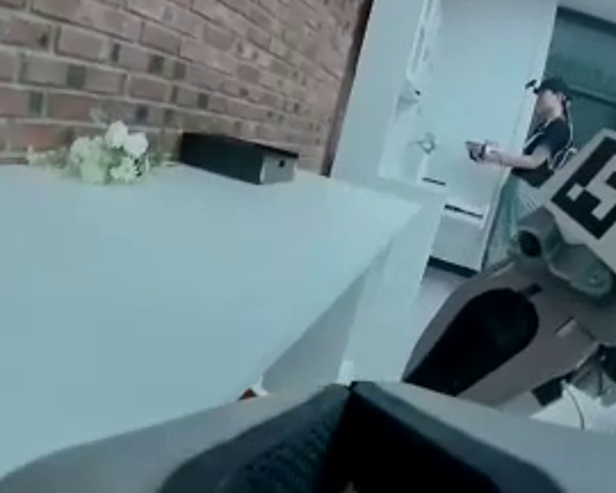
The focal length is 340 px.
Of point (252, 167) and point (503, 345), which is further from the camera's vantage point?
point (252, 167)

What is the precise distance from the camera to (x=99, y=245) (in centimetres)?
34.9

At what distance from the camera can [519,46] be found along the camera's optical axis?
2180mm

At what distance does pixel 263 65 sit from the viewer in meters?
1.059

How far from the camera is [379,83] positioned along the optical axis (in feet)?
5.081

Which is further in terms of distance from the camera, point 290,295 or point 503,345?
point 290,295

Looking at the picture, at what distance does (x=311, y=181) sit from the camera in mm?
1062

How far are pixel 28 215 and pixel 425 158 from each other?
2221 mm

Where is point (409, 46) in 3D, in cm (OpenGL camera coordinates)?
(47.2, 96.3, -145.6)

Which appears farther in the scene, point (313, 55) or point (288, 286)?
point (313, 55)

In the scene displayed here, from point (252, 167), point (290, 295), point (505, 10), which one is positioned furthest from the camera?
point (505, 10)

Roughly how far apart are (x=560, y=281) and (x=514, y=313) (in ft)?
0.126

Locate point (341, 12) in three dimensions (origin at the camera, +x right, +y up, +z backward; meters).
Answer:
(0.128, 1.061, -1.367)

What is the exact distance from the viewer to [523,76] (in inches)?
87.87

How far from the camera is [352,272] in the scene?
1.445 feet

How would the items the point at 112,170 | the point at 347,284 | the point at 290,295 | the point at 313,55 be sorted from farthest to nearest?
the point at 313,55 > the point at 112,170 > the point at 347,284 > the point at 290,295

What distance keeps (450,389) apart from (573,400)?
5.877 feet

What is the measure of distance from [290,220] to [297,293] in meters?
0.264

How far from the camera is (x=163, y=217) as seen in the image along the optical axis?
472 mm

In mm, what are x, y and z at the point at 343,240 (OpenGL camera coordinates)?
(57, 9, -562)

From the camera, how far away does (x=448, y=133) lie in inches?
99.92

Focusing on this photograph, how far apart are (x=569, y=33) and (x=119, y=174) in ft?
11.484

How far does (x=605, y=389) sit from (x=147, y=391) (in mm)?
282
